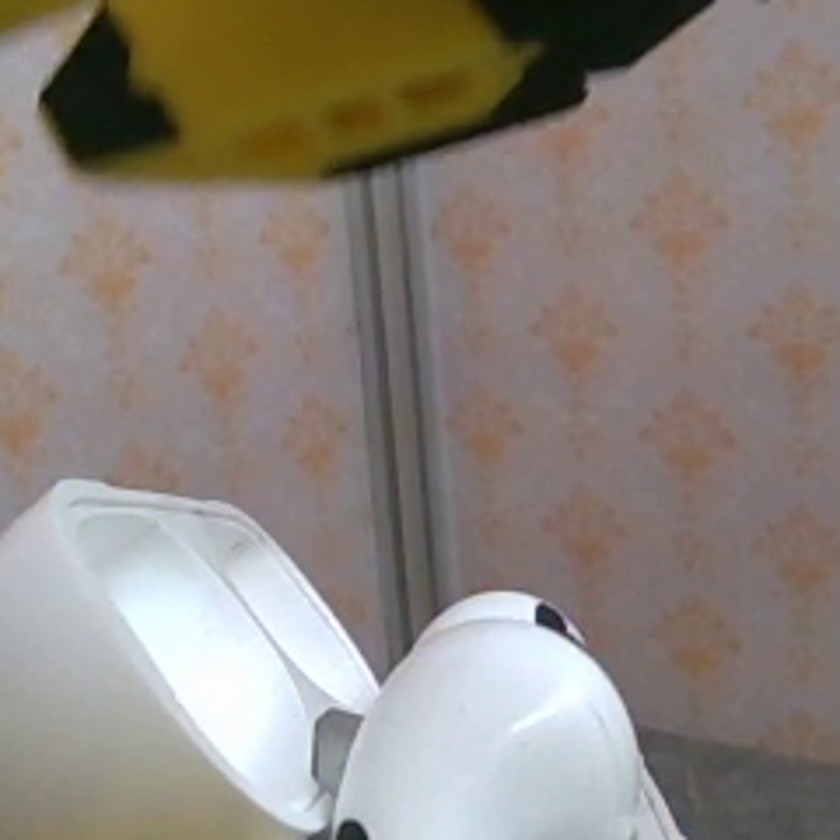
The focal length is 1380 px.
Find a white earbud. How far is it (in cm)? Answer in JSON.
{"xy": [488, 796], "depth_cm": 6.5}
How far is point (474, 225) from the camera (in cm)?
84.5
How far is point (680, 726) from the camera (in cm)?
84.7
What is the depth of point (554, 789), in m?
0.067
